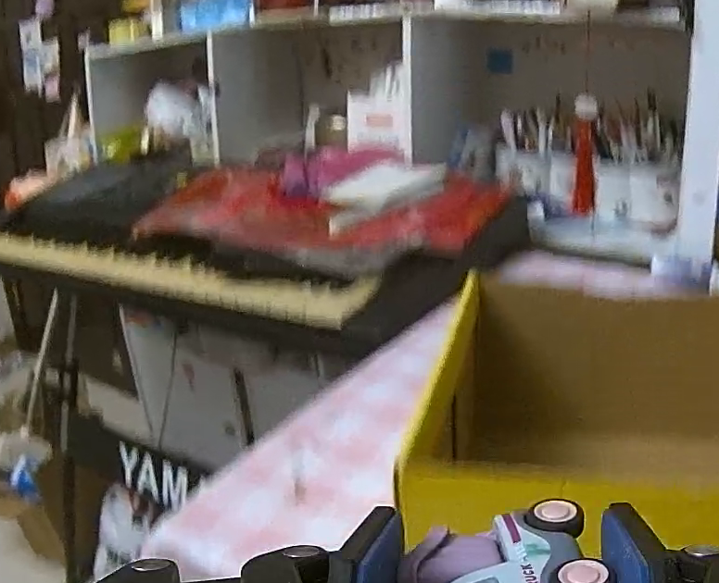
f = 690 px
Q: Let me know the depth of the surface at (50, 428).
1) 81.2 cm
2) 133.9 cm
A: 2) 133.9 cm
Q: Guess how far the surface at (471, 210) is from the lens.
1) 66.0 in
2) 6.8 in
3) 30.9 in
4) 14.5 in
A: 3) 30.9 in
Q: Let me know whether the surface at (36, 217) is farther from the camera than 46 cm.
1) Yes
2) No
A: 1) Yes
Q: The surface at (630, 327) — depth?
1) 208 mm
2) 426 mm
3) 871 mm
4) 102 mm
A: 2) 426 mm
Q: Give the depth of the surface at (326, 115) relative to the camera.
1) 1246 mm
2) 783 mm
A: 1) 1246 mm
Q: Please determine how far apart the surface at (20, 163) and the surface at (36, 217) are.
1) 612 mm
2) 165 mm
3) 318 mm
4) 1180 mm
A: 4) 1180 mm
